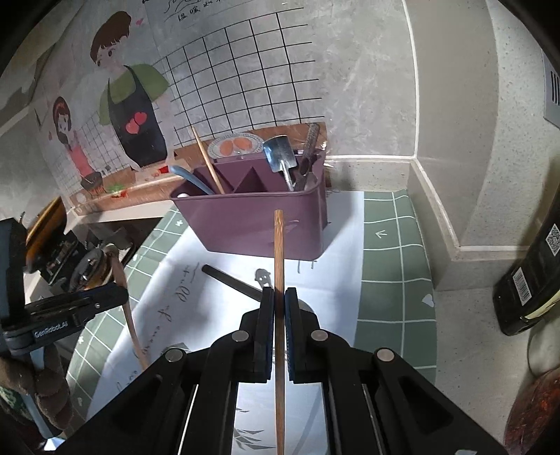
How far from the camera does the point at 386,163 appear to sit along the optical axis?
301mm

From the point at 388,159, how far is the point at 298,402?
35.0 centimetres

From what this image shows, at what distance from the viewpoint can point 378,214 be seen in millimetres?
287

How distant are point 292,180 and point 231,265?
137 mm

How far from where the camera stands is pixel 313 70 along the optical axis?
23.6cm

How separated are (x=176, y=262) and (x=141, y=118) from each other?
0.32m

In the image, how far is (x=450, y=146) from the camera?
0.523 ft

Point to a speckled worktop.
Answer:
[466, 336]

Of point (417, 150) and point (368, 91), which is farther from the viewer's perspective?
point (417, 150)

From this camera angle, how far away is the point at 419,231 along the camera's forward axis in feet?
0.79

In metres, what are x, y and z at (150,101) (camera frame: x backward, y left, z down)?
(-0.308, 0.255, -0.271)

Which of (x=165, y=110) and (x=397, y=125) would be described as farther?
(x=165, y=110)

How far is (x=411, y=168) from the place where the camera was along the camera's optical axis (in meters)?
0.28

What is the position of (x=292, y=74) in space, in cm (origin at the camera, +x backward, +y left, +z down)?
(-24.7, -2.0, -23.6)

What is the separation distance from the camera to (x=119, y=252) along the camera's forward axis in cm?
36.5

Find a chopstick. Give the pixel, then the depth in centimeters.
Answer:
(279, 252), 12.5 centimeters

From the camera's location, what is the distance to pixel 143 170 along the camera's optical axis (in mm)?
447

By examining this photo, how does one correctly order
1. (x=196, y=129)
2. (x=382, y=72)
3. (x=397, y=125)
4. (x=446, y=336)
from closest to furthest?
(x=446, y=336) → (x=382, y=72) → (x=397, y=125) → (x=196, y=129)

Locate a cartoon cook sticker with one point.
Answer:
(130, 105)

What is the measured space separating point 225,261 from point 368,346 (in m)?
0.21
